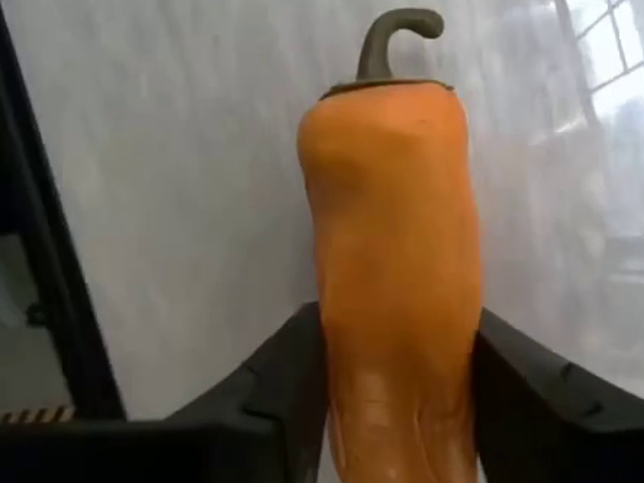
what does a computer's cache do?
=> it keeps recently or often used data close by so it can be fetched faster.
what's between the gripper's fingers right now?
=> it looks like an orange pepper with a curved stem is between the dark fingers.
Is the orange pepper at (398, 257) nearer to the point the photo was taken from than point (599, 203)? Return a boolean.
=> True
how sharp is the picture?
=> fairly soft and blurry, especially near the bottom
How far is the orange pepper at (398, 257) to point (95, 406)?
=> Around 12.3 cm
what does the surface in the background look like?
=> a pale grey, slightly shiny surface
